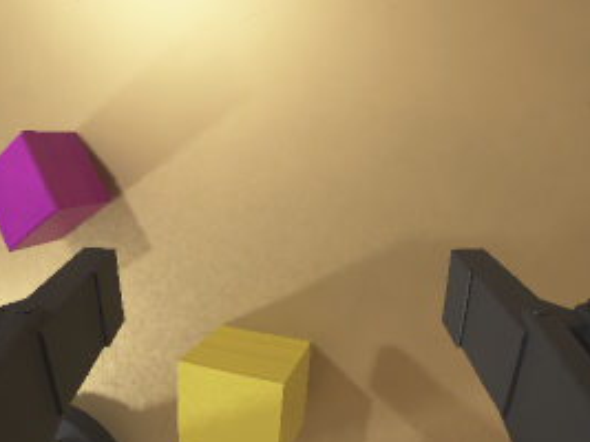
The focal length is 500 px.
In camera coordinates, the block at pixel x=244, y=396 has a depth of 20.4 centimeters.
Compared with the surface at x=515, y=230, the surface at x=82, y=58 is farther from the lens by 4.6 centimeters.
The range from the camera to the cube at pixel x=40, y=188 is 22.2 centimeters.
